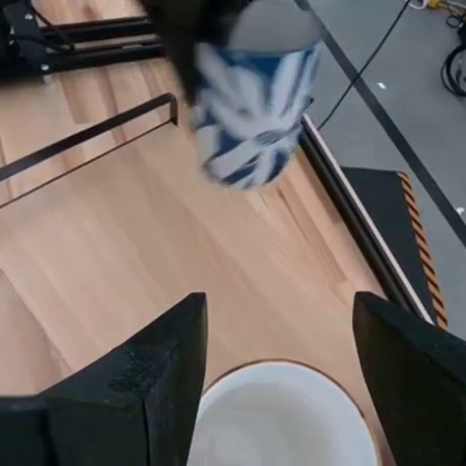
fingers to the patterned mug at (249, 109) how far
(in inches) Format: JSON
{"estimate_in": 7.1}
